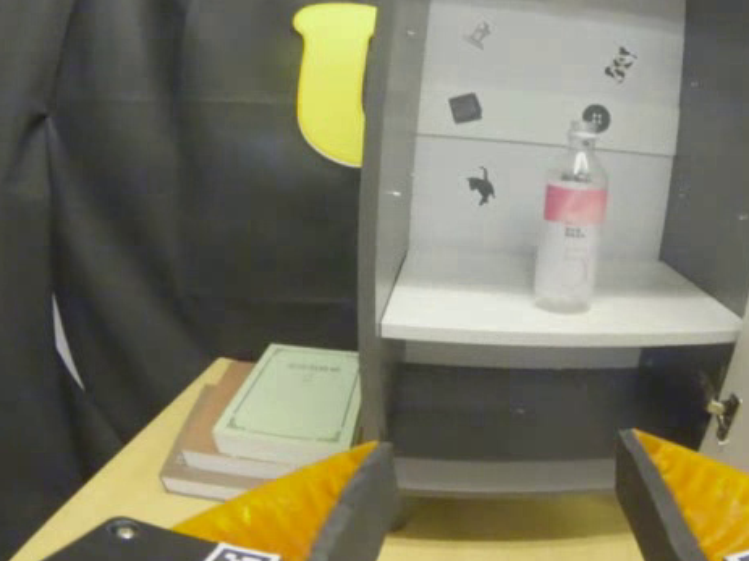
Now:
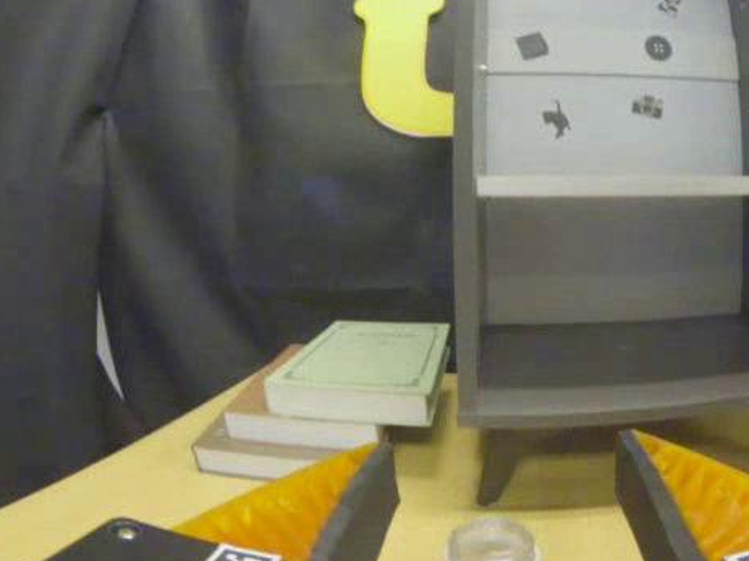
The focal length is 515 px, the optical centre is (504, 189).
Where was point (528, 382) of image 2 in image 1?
[427, 449]
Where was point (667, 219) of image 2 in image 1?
hidden
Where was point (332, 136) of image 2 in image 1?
[268, 156]
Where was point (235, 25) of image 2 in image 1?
[174, 30]
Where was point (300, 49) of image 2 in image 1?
[237, 64]
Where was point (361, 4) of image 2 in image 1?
[301, 17]
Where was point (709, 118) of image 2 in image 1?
[636, 197]
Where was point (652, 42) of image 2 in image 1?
[592, 112]
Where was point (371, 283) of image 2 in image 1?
[303, 300]
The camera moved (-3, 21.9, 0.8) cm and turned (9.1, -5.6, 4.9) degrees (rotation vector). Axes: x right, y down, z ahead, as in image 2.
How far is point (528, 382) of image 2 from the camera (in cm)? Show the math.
Same point in image 1: (427, 449)
Lens distortion: too large to triangulate
Depth ≈ 46.1 cm
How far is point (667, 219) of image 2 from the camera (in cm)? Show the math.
Same point in image 1: hidden, so can't triangulate
Depth ≈ 69.0 cm
